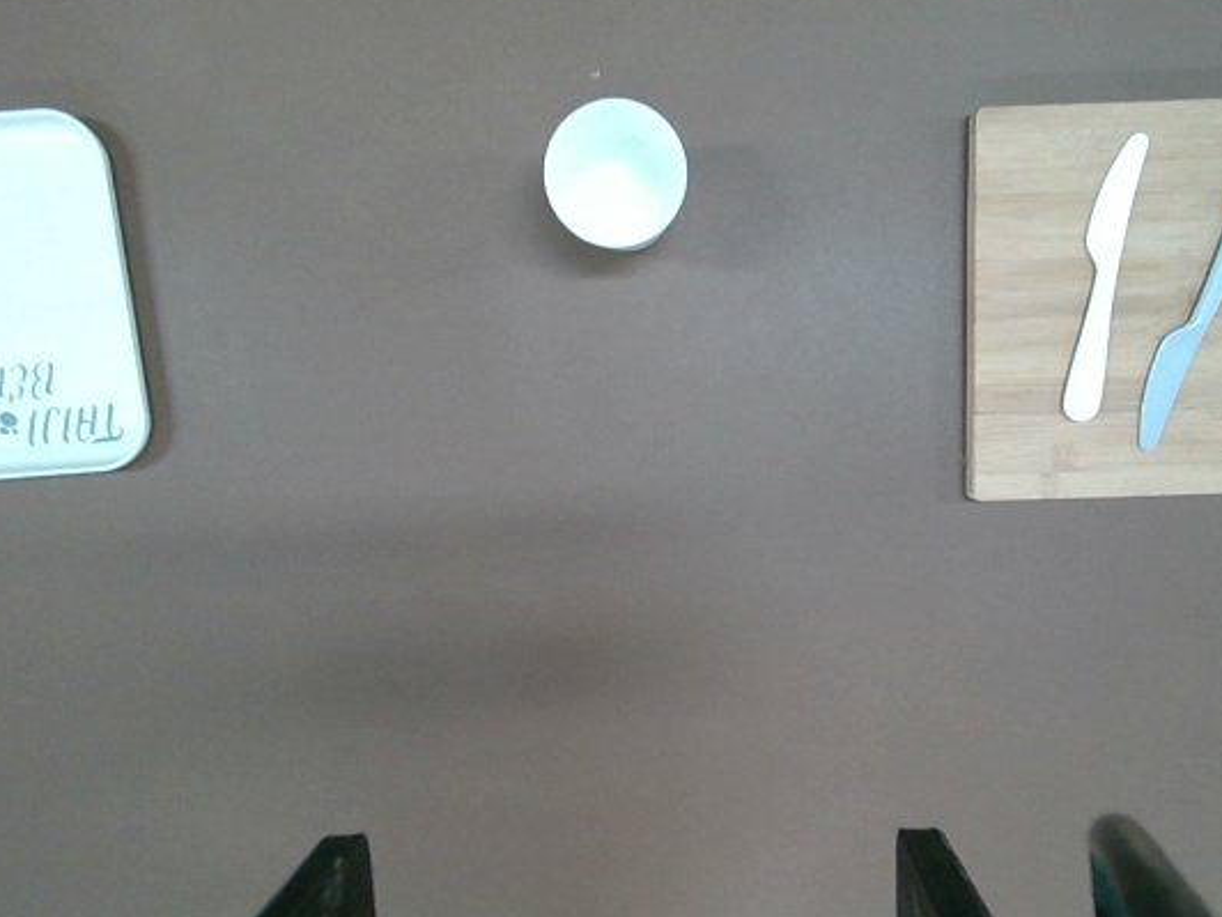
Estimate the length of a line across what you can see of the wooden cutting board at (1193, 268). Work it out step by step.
True size ≈ 24.0 cm
Opposite edges: (1189, 101), (1199, 492)
Apparent size = √((1199 - 1189)² + (492 - 101)²) = 391 px
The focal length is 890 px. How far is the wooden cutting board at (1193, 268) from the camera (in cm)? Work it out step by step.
Depth = focal length × true size / apparent size = 890 × 24.0 / 391 = 54.6 cm
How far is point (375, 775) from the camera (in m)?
0.602
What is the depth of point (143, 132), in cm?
54.5
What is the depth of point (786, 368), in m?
0.565
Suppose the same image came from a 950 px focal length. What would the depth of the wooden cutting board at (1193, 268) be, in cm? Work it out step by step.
Depth = focal length × true size / apparent size = 950 × 24.0 / 391 = 58.3 cm
